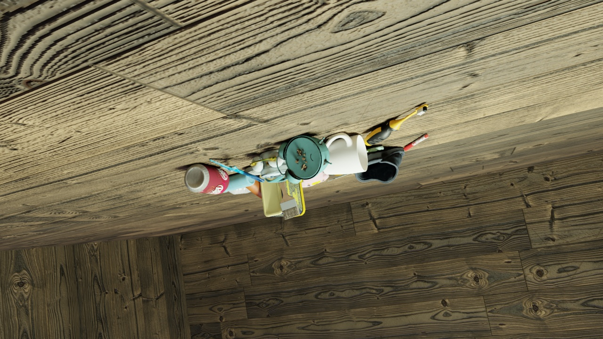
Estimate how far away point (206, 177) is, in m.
0.967
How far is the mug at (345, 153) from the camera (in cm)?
93.5
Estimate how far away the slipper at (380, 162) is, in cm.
114.9
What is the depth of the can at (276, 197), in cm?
122.3
